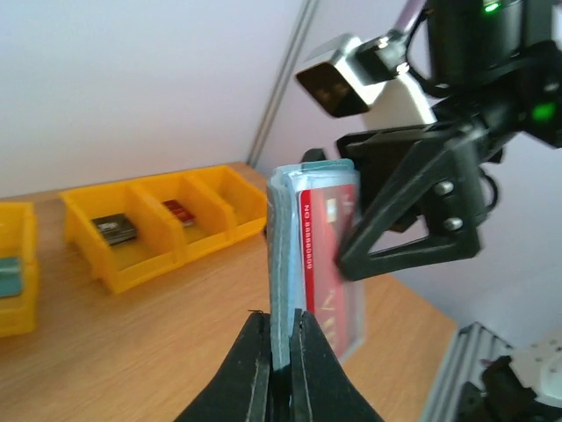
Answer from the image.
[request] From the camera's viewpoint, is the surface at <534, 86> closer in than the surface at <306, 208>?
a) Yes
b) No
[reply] b) No
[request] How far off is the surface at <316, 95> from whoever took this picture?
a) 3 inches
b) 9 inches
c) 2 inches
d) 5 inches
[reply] b) 9 inches
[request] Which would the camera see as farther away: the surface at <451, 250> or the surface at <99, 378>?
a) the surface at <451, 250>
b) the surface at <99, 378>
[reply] b) the surface at <99, 378>
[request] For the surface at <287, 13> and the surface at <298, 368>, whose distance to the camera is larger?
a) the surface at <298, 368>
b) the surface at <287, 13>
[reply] b) the surface at <287, 13>
